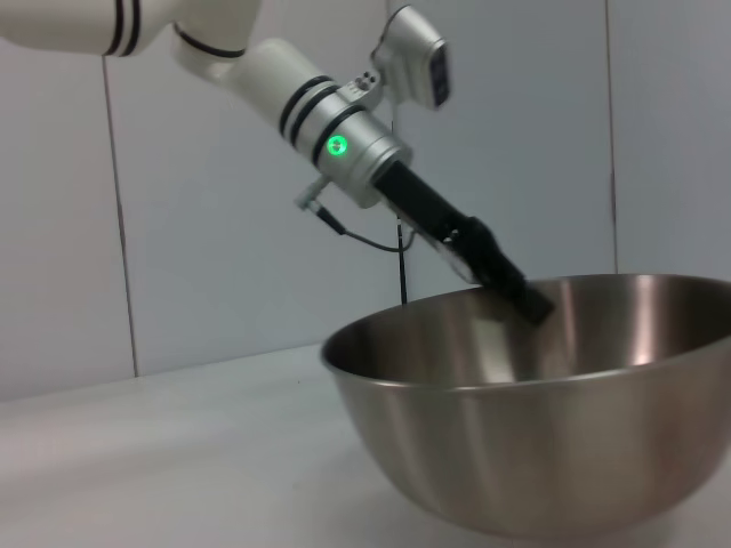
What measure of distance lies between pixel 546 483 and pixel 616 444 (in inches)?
1.27

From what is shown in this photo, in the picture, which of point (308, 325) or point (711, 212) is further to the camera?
point (308, 325)

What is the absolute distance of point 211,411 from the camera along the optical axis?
0.666 metres

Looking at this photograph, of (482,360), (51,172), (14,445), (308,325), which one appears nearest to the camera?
(482,360)

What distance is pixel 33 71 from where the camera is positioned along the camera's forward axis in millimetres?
761

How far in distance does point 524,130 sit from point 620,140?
0.135 metres

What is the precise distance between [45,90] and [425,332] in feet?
1.795

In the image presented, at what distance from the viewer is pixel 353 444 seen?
21.21 inches

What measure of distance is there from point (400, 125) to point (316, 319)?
305mm

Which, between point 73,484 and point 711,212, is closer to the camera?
point 73,484

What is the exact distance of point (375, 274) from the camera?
102.0 cm

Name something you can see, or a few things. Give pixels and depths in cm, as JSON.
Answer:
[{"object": "bowl", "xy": [549, 435], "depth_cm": 27.6}]

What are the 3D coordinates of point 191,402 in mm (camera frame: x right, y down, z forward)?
(-185, 129, 707)

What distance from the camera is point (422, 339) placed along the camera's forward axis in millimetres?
482

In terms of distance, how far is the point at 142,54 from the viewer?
81.9cm

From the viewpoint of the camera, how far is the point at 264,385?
75.7cm

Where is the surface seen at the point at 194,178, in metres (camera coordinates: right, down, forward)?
(-0.222, -0.121, 0.863)

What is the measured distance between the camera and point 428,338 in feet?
1.585
